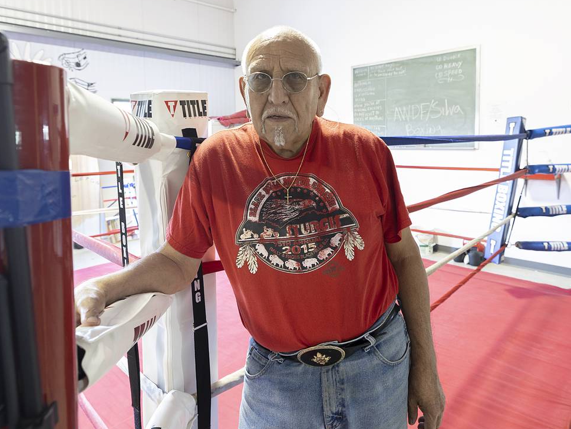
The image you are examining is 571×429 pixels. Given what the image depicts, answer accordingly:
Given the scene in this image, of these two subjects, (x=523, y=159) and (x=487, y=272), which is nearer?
(x=487, y=272)

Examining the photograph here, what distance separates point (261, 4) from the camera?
616 centimetres

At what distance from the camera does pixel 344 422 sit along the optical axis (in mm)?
882

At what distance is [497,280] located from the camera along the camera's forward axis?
2.98 metres

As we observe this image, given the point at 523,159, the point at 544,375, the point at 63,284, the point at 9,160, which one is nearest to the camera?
the point at 9,160

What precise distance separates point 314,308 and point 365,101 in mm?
4439

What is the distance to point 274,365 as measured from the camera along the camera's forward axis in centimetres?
86

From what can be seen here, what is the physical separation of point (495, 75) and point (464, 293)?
7.24ft

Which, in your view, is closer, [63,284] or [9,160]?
[9,160]

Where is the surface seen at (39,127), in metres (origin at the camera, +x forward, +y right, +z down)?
(0.27, -0.16, -0.06)

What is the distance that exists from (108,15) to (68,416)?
605 cm

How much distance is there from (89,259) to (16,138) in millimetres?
4625

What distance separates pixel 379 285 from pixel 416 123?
390 cm

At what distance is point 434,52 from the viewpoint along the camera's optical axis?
420cm

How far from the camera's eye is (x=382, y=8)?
4600mm

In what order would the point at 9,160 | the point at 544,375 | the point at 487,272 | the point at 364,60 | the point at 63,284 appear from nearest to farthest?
1. the point at 9,160
2. the point at 63,284
3. the point at 544,375
4. the point at 487,272
5. the point at 364,60

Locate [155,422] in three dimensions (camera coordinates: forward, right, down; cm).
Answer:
(70, -21, 34)

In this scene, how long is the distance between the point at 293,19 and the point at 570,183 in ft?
13.1

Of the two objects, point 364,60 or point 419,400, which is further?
point 364,60

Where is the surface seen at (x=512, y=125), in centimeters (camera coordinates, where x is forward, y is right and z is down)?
(287, 155, -61)

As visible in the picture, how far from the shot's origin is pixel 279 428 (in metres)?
0.85

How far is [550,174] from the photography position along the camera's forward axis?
3.61 metres

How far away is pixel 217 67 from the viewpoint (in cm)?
666
